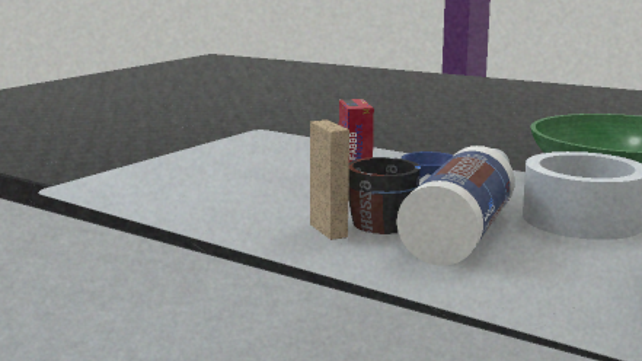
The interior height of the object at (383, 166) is 4.9 cm.
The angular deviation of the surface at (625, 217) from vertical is 0°.
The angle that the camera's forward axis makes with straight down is 74°.
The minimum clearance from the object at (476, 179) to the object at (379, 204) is 0.6 cm.
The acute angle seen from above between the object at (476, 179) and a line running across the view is 67°.
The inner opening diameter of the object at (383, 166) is 5.2 cm.
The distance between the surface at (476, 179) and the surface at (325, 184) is 11.8 cm.
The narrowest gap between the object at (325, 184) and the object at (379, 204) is 1.1 cm.
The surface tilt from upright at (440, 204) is 0°.
